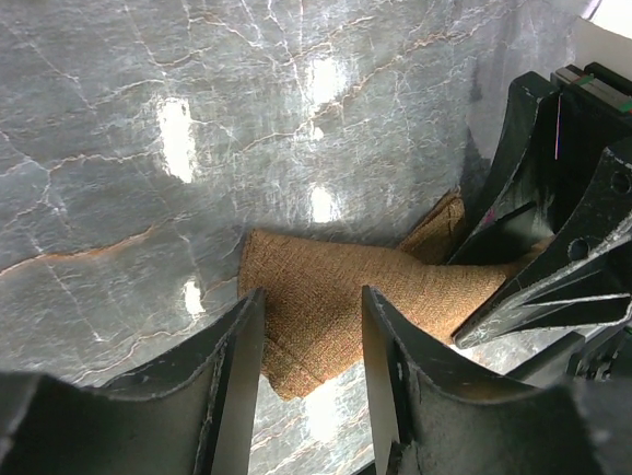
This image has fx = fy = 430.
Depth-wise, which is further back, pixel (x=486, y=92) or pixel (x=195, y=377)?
pixel (x=486, y=92)
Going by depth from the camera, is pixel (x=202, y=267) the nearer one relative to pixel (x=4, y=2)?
No
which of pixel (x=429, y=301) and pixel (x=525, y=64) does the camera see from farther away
pixel (x=525, y=64)
